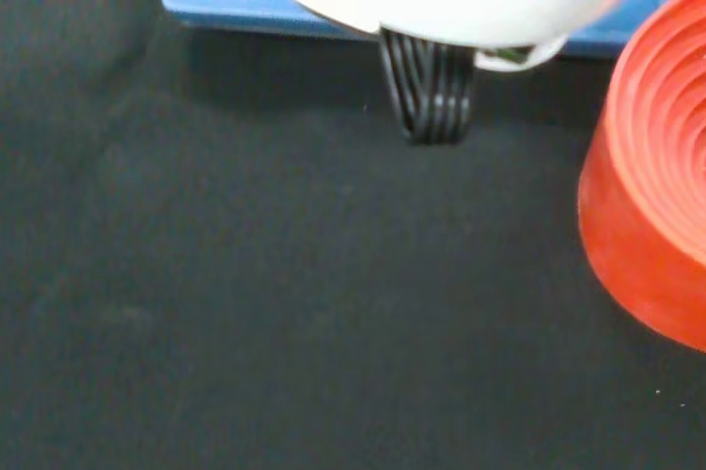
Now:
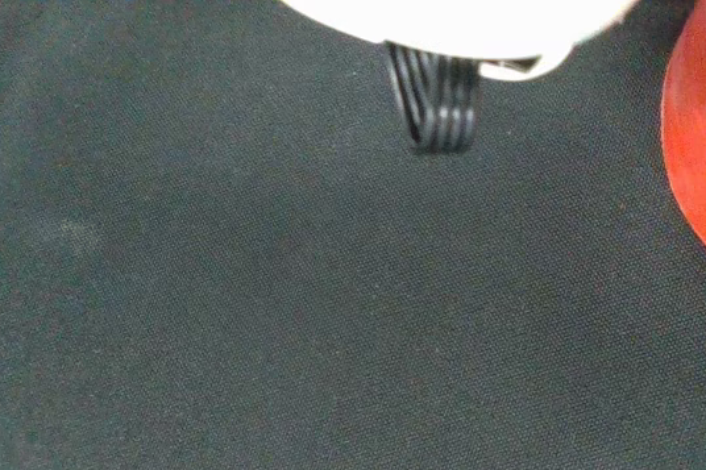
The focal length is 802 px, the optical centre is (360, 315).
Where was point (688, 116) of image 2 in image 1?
[596, 209]
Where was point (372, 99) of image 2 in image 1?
[363, 207]
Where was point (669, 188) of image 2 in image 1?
[590, 264]
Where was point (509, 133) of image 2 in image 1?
[468, 228]
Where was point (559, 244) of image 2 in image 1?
[511, 307]
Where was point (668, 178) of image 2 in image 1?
[588, 256]
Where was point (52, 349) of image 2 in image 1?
[118, 409]
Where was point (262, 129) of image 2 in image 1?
[280, 232]
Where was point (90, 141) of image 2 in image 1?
[144, 247]
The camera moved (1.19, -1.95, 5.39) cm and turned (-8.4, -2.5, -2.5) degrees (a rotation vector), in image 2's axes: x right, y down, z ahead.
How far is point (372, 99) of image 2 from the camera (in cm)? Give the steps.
Match in image 1: (363, 207)
Lens distortion: small
With the camera's turn undone = (363, 207) rotated by (8.4, 2.5, 2.5) degrees = (406, 85)
Shift in x = 406 − 372 = 34 px
Pixels from centre = 406 − 360 = 46 px
Depth = (focal length × move right − pixels from centre × move ahead) ÷ shift = (802 × 1.19 − 46 × 5.39) ÷ 34 = (954.38 − 247.94) ÷ 34 = 706.44 ÷ 34 = 20.8 cm
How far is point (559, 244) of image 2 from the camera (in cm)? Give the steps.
Match in image 1: (511, 307)
Lens distortion: small
With the camera's turn undone = (511, 307) rotated by (8.4, 2.5, 2.5) degrees = (552, 195)
Shift in y = 195 − 244 = -49 px
Pixels from centre = 195 − 315 = -120 px
Depth = (focal length × move down − pixels from centre × move ahead) ÷ shift = (802 × (-1.95) − (-120) × 5.39) ÷ (-49) = (-1563.9 − (-646.8)) ÷ (-49) = -917.1 ÷ (-49) = 18.7 cm
